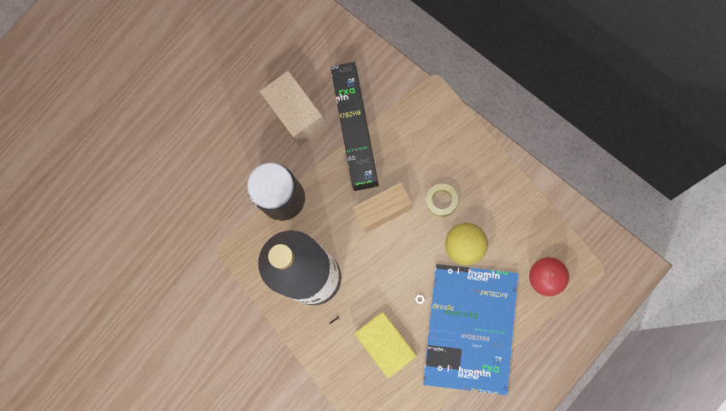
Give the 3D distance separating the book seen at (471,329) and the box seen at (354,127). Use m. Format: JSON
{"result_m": 0.37}
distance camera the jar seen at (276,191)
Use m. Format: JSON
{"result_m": 1.30}
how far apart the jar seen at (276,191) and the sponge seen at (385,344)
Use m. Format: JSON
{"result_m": 0.29}
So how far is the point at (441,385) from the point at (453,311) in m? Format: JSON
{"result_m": 0.12}
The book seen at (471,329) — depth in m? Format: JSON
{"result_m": 1.35}
